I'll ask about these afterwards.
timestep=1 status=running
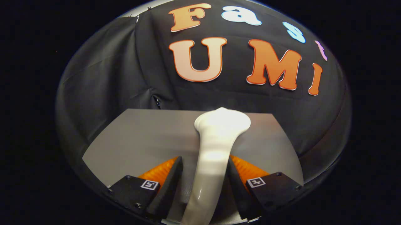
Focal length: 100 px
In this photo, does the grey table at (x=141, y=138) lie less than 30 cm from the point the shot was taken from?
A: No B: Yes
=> B
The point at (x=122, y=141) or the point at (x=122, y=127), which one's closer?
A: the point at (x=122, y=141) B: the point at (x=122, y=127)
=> A
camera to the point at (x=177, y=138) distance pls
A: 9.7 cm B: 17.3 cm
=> B
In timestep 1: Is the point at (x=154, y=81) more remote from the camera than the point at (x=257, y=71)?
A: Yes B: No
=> A
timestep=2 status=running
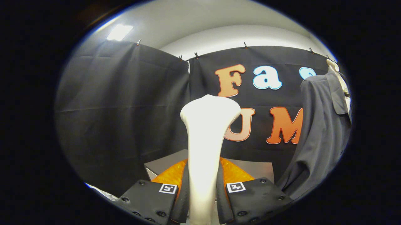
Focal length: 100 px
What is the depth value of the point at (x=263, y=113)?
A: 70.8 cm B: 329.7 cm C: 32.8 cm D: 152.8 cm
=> A
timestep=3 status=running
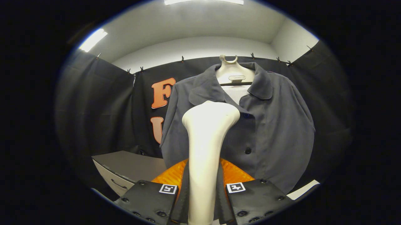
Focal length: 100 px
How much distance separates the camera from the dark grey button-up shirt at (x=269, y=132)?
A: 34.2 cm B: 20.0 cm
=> B
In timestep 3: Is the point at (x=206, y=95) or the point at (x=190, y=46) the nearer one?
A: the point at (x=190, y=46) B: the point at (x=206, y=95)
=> B
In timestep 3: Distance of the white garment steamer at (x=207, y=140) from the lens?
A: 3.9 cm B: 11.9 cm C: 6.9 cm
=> B
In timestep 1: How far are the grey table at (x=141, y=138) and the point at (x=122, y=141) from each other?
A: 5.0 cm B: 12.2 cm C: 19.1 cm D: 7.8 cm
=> A
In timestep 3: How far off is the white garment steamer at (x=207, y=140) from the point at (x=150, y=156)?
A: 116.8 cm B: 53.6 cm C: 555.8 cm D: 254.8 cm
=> A
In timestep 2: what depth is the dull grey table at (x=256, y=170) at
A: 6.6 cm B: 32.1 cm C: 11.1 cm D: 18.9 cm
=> B
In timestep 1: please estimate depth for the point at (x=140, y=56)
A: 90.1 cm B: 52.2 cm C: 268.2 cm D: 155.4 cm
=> B
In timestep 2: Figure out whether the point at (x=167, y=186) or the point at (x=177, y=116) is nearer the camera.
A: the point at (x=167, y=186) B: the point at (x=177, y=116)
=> A
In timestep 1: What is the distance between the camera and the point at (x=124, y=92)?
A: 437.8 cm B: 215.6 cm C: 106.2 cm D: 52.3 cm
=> D
